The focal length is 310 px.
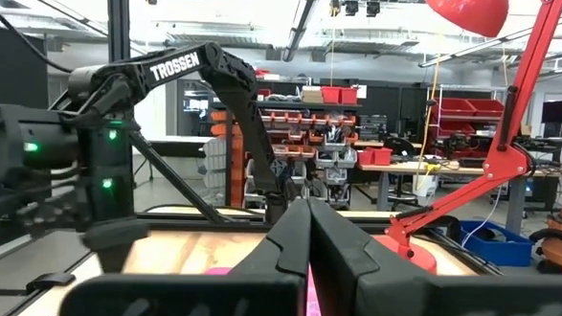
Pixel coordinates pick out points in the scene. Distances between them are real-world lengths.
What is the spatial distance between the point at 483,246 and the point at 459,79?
3695mm

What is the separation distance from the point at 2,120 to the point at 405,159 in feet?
10.246

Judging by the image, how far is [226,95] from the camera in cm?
57.8

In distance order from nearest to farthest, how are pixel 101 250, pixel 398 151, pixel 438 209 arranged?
pixel 101 250
pixel 438 209
pixel 398 151

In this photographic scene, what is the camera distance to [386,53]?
5.329 meters

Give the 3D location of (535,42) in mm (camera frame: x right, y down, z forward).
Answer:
(339, -154, 408)

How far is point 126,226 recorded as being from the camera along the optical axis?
0.332m

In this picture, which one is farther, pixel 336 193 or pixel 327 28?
pixel 327 28

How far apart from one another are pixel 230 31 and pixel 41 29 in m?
2.890

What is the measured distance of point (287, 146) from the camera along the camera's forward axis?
2753 mm

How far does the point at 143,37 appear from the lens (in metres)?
5.152

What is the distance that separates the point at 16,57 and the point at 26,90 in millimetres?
286

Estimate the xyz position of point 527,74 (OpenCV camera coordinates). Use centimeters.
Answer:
(33.4, -11.4, 41.5)

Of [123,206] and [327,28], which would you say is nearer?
[123,206]

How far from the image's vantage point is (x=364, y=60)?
5.427 m

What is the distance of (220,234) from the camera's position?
2.549 ft

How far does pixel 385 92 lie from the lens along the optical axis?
516.7 cm

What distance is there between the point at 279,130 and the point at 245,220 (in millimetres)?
1979

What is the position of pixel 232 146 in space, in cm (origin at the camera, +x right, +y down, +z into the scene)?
(-49.6, -11.1, 312.0)

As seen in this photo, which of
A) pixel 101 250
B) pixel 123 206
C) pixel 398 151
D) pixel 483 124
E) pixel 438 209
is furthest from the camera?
pixel 483 124

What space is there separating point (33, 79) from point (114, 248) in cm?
346.1

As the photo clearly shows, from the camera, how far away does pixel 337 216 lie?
87mm

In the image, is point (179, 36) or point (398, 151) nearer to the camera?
point (398, 151)
